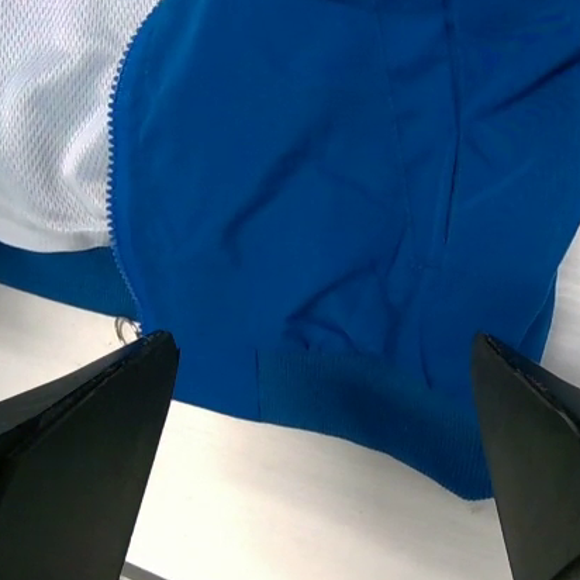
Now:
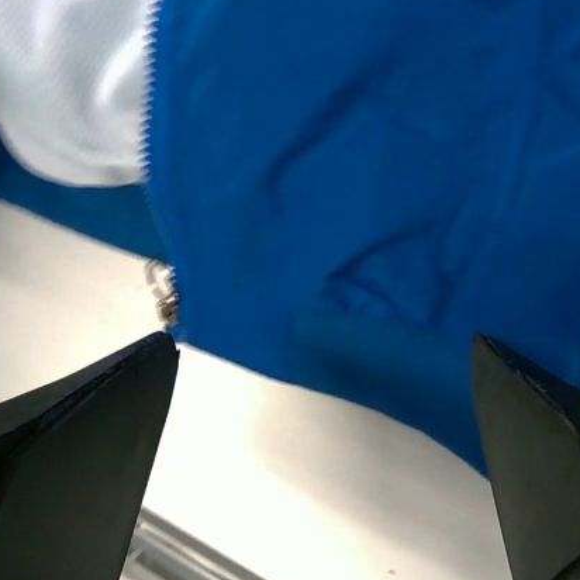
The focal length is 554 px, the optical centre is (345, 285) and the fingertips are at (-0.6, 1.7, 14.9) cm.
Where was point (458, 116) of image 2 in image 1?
[388, 170]
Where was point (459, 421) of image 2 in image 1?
[421, 441]
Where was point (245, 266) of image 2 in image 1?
[210, 314]
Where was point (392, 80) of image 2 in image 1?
[328, 144]
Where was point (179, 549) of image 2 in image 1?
out of view
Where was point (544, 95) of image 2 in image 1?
[459, 148]
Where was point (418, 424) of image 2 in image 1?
[383, 447]
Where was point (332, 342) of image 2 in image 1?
[297, 378]
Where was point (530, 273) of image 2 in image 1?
[465, 300]
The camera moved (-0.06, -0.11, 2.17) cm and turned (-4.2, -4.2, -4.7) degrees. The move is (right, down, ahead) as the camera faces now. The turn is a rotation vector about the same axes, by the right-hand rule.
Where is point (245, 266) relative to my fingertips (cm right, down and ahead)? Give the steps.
Same point in image 1: (210, 314)
Lens distortion: small
Without the rotation = (210, 314) rotated by (4.2, 4.2, 4.7) degrees = (252, 264)
Parallax in x = 252 - 245 = 7 px, too small to triangulate
Estimated depth ≈ 22.3 cm
Right of the camera = (x - centre x) × depth / focal length = (245 - 345) × 22.3 / 554 = -4.0 cm
Down from the camera = (y - centre y) × depth / focal length = (266 - 285) × 22.3 / 554 = -0.8 cm
From the fingertips = (right, down, depth) - fingertips = (-4.0, -0.8, 22.3) - (-0.6, 1.7, 14.9) = (-3.4, -2.5, 7.4) cm
Between the fingers? no
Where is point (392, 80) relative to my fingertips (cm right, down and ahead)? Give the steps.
Same point in image 1: (328, 144)
Lens distortion: small
Without the rotation = (328, 144) rotated by (4.2, 4.2, 4.7) degrees = (382, 100)
Parallax in y = 100 - 80 = 20 px
Pixels from centre = 100 - 285 = -185 px
Depth = (focal length × move down - pixels from centre × move ahead) / parallax = (554 × (-0.11) - (-185) × 2.17) / 20 = (-60.94 - (-401.45)) / 20 = 340.51 / 20 = 17.0 cm
Right of the camera = (x - centre x) × depth / focal length = (392 - 345) × 17.0 / 554 = 1.4 cm
Down from the camera = (y - centre y) × depth / focal length = (80 - 285) × 17.0 / 554 = -6.3 cm
From the fingertips = (right, down, depth) - fingertips = (1.4, -6.3, 17.0) - (-0.6, 1.7, 14.9) = (2.0, -8.0, 2.1) cm
Between the fingers? no
